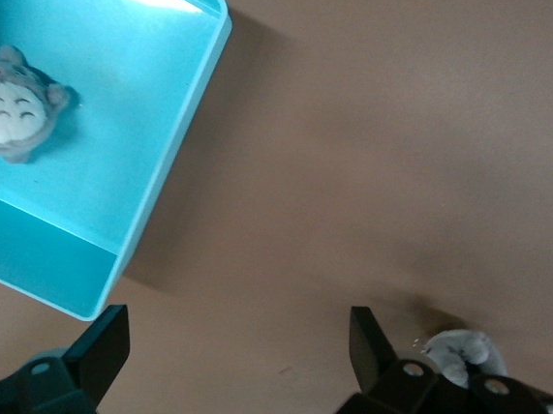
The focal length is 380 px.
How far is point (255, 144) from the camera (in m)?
0.397
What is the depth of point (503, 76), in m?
0.358
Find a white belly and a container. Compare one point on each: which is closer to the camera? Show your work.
White belly: pixel (0, 116), depth ≈ 33.4 cm
Container: pixel (174, 133), depth ≈ 29.5 cm
Comparison: 29.5 < 33.4
Closer to the camera: container
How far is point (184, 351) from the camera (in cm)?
50.1
